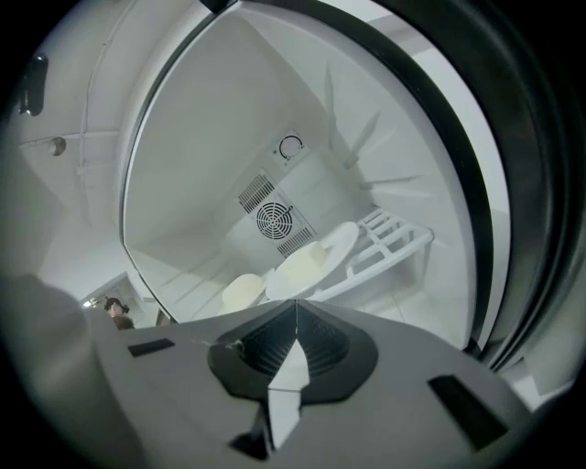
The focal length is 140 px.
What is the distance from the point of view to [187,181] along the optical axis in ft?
0.596

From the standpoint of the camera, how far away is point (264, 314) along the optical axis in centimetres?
7.7

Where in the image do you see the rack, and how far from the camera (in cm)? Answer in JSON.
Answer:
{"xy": [396, 240], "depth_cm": 10.6}

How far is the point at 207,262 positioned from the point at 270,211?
195 mm

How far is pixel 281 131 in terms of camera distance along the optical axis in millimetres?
225

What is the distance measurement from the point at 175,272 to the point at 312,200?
312 millimetres

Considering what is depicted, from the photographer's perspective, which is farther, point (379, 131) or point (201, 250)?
point (201, 250)

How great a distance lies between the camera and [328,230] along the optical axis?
28.0cm

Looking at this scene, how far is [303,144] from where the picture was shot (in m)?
0.231

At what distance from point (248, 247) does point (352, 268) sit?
0.280 metres

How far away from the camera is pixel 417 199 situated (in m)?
0.076

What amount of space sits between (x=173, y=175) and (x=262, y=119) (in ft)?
0.508

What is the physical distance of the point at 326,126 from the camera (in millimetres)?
138

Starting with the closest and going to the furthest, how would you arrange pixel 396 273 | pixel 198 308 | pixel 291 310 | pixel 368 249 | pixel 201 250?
pixel 291 310, pixel 368 249, pixel 198 308, pixel 396 273, pixel 201 250

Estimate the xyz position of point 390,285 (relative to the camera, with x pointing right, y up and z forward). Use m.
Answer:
(0.195, -0.108, 0.246)

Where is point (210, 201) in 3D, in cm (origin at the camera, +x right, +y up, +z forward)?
(-20.2, 7.3, 28.9)

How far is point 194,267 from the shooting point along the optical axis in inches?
10.23

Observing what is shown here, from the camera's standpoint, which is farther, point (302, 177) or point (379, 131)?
point (302, 177)
